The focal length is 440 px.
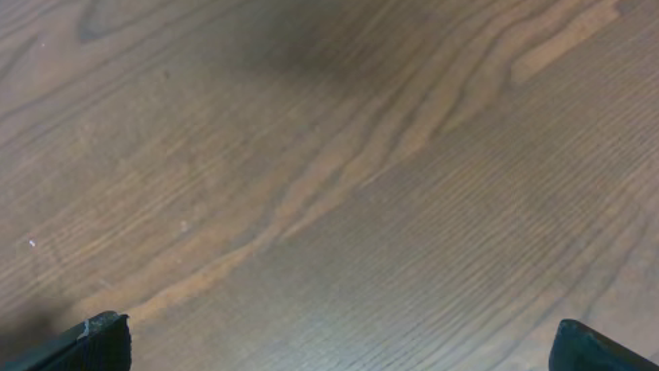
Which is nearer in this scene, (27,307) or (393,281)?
(393,281)

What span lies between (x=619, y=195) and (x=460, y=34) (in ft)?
0.58

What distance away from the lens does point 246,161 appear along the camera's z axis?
0.36 metres

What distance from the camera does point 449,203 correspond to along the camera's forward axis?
339 mm

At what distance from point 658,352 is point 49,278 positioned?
479 mm

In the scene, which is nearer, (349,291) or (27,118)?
(349,291)

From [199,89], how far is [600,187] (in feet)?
1.09

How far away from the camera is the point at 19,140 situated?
1.286 ft

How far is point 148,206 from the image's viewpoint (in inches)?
14.46

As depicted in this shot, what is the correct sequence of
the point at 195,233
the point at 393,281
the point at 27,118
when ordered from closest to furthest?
the point at 393,281 < the point at 195,233 < the point at 27,118

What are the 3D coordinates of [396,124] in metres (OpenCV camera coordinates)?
(0.054, -0.049, 0.353)

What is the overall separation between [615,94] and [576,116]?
3.5 cm

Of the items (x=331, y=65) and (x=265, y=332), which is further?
(x=331, y=65)

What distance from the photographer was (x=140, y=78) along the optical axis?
0.39 metres

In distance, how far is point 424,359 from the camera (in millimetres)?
322

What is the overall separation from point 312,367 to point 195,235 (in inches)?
5.53

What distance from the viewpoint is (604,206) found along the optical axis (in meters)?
0.33

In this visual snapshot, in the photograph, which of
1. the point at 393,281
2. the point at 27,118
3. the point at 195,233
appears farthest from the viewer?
the point at 27,118

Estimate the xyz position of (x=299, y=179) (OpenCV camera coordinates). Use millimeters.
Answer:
(-24, -5, 356)

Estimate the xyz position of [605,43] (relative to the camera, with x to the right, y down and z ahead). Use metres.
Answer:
(0.220, -0.113, 0.344)

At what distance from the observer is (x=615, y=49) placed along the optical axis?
0.34 m

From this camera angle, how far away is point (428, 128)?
0.35 m

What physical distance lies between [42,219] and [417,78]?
1.121 ft
